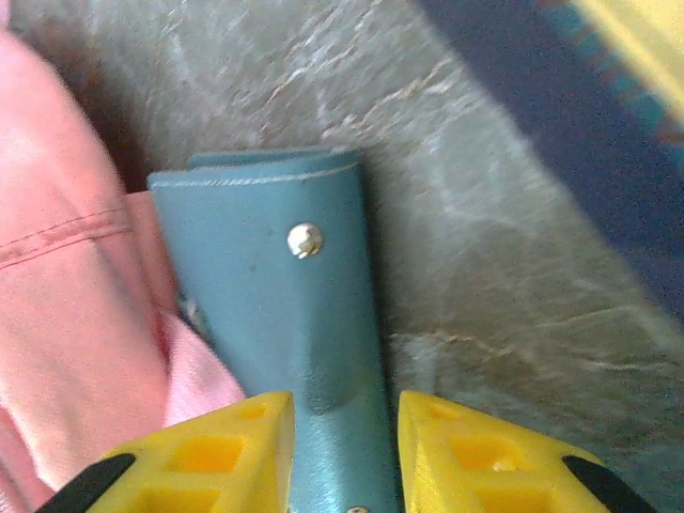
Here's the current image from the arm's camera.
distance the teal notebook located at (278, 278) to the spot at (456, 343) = 40mm.
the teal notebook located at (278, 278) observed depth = 87mm.
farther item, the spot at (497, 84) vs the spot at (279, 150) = The spot at (279, 150).
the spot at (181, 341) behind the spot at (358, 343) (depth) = 36mm.
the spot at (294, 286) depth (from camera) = 85mm.
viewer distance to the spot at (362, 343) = 92mm.
